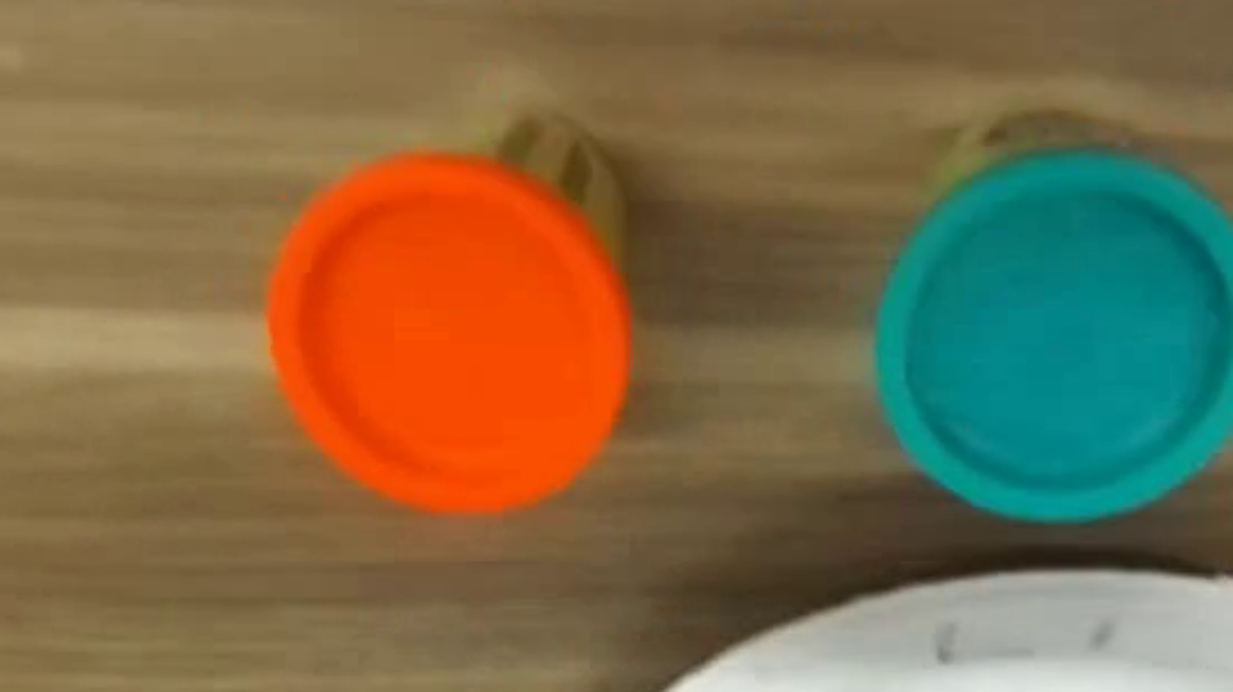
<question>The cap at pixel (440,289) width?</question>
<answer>5.0 cm</answer>
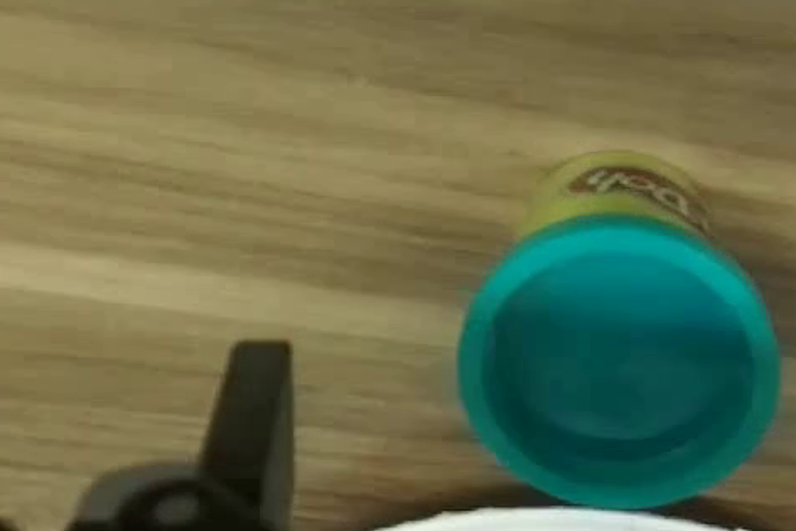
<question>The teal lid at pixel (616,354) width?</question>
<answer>5.0 cm</answer>
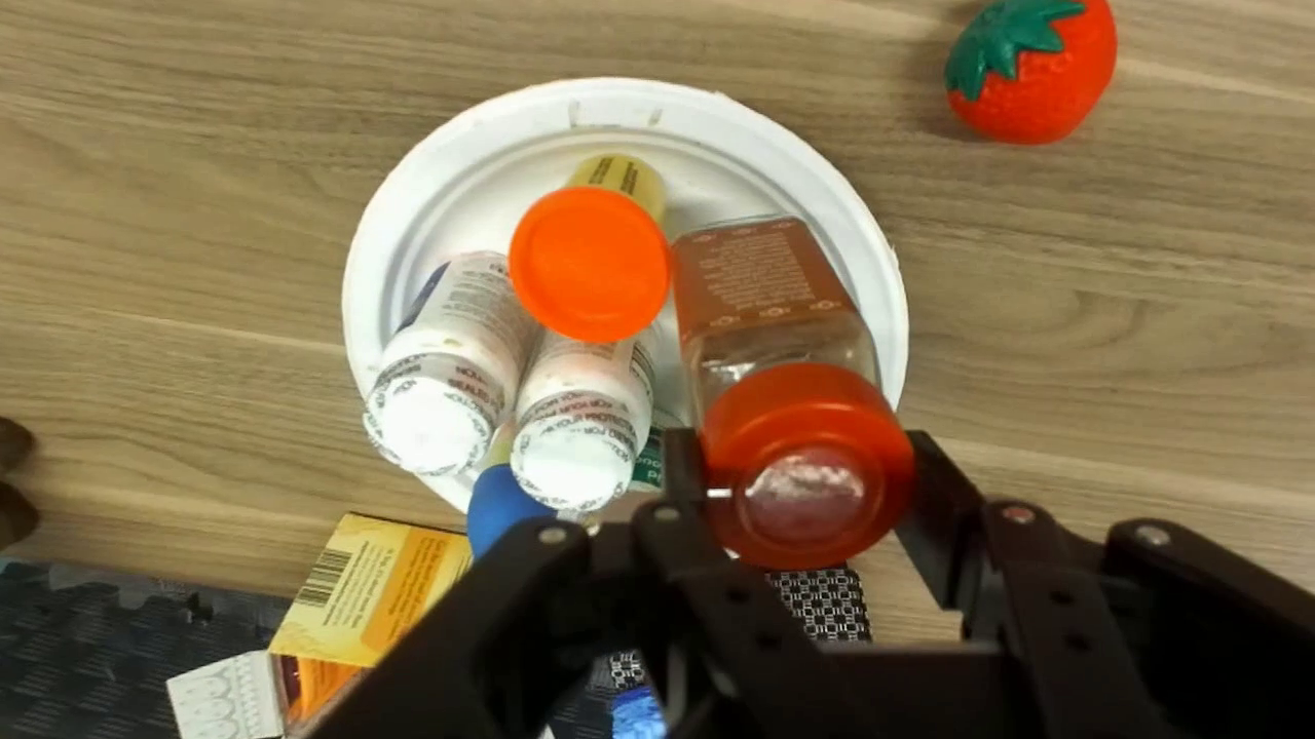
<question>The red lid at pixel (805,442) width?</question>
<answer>4.0 cm</answer>
